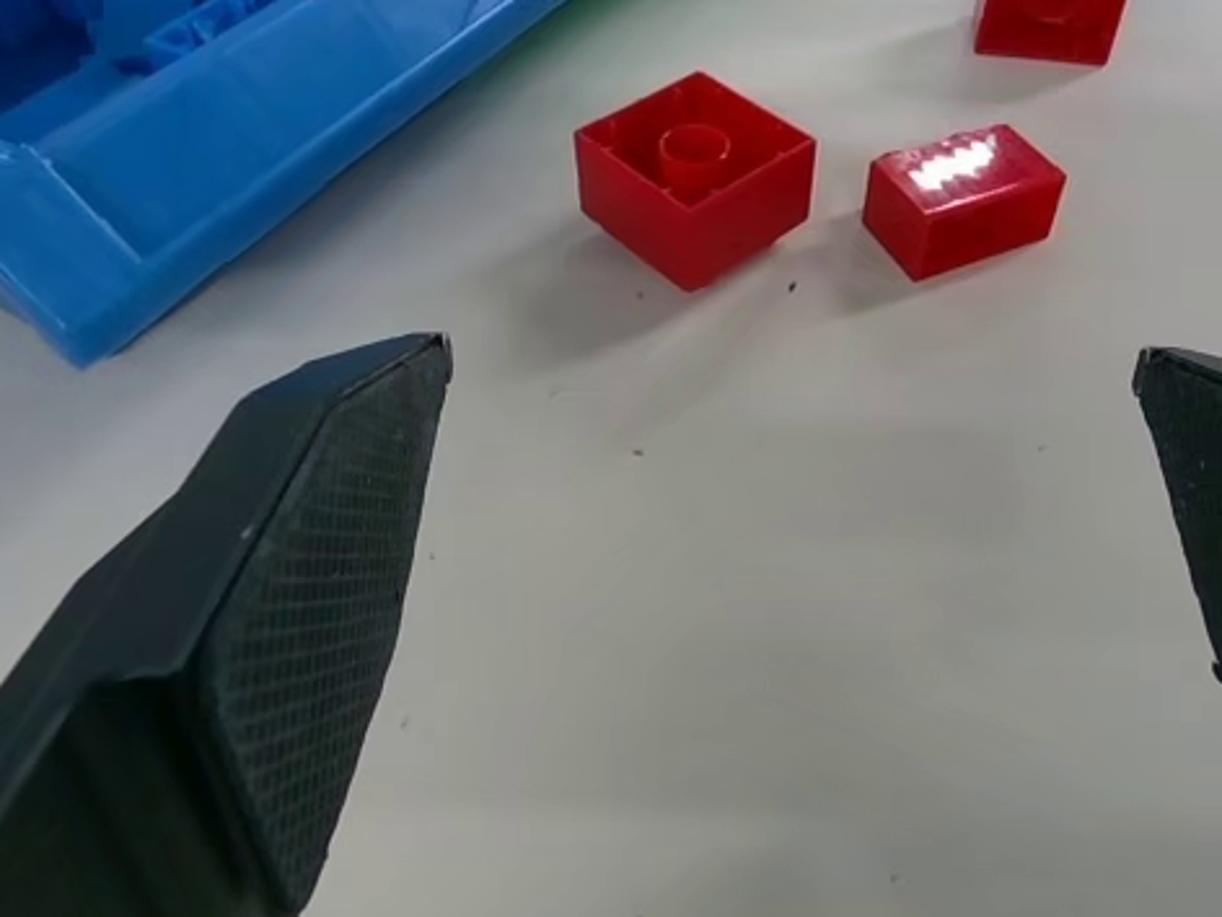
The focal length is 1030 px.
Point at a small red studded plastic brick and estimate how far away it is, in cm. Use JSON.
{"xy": [692, 172], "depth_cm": 18.6}
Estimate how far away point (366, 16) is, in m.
0.184
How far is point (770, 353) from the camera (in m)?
0.182
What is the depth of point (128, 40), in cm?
21.8
